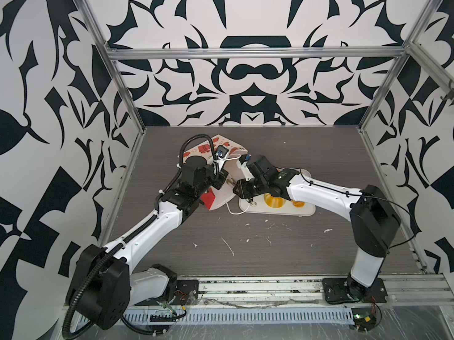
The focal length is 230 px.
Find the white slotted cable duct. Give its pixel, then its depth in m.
(131, 317), 0.711 m
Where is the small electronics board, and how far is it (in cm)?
(366, 317), 71.2 cm
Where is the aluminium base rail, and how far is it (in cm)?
(432, 291), 76.9 cm
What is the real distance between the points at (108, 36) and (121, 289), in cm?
90.2
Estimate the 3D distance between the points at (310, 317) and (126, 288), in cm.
56.2
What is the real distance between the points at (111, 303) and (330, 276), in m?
0.664
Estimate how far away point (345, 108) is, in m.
1.196
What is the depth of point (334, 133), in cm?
125.0
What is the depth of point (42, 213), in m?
0.656
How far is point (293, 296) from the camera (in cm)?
74.6
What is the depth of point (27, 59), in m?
0.611
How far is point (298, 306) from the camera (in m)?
0.724
